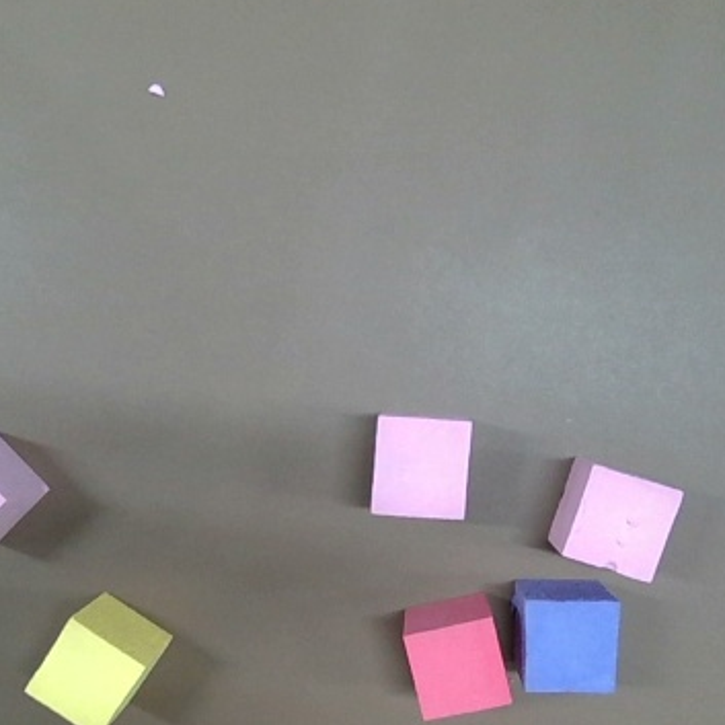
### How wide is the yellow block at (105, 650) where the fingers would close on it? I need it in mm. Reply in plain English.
The true width of the yellow block at (105, 650) is 62mm.

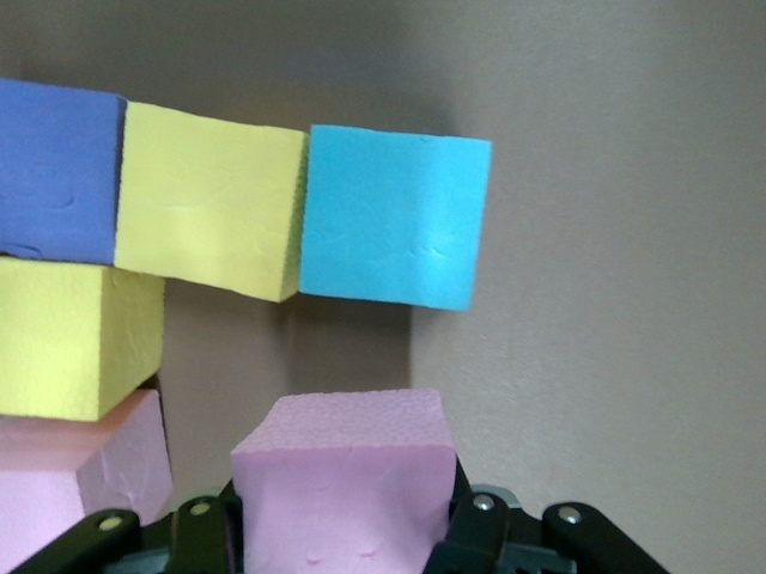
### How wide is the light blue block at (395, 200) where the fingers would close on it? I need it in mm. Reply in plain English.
The true width of the light blue block at (395, 200) is 58mm.

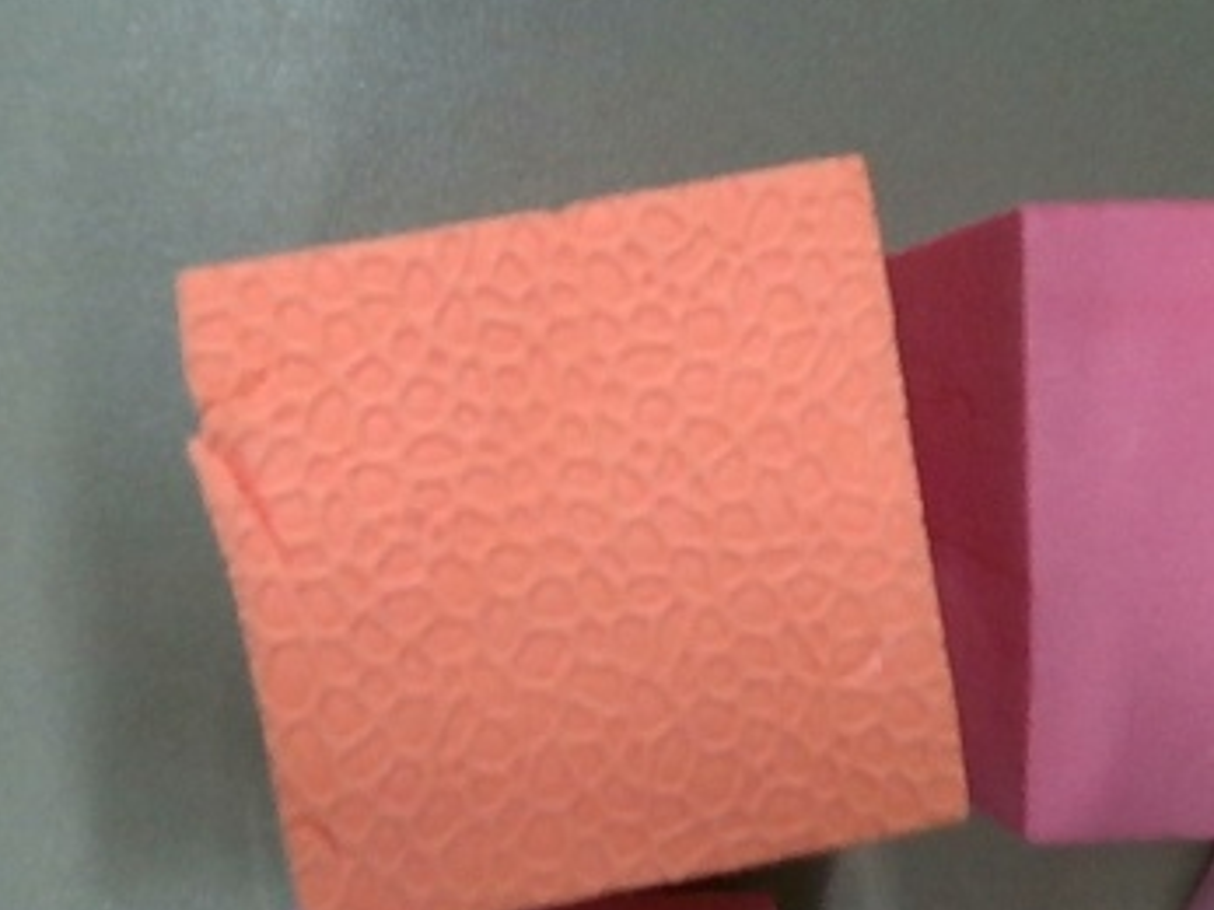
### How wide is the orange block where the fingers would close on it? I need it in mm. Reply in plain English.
The true width of the orange block is 56mm.

